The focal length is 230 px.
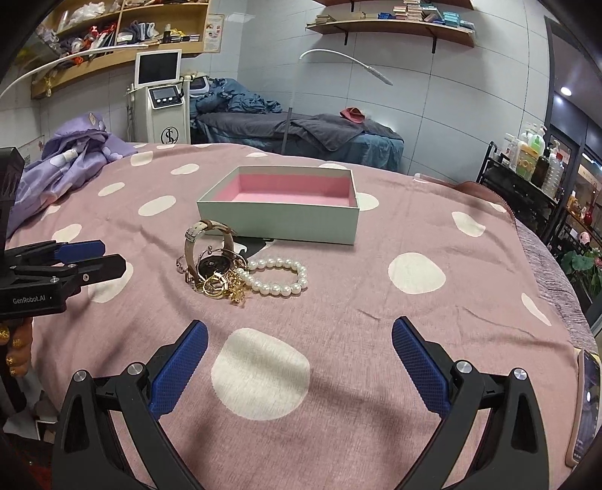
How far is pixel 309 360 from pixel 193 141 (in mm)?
2054

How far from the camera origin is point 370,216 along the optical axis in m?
0.33

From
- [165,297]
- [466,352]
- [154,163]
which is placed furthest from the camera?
[154,163]

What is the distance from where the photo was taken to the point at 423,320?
17.5 centimetres

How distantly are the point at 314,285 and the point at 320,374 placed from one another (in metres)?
0.10

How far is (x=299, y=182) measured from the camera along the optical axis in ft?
1.26

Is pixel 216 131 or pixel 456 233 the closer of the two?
pixel 456 233

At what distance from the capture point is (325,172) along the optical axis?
36.7 cm

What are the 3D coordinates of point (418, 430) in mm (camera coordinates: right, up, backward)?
(73, -109, -97)

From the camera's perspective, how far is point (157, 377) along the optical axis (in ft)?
0.20

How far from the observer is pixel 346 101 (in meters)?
1.40

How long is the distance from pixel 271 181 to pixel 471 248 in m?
0.34

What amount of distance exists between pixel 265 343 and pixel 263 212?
6.25 inches

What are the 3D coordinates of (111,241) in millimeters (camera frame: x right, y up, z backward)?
(-271, 18, -248)

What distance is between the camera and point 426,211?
1.122 ft

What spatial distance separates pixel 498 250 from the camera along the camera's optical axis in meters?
0.27

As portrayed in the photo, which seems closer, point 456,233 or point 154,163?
point 456,233

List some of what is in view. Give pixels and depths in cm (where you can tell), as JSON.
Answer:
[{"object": "phone", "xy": [587, 407]}, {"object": "pearl bracelet", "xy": [280, 277]}, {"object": "screen", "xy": [158, 68]}, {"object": "grey treatment couch", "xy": [301, 128], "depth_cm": 90.3}, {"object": "crumpled lilac blanket", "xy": [75, 158]}]
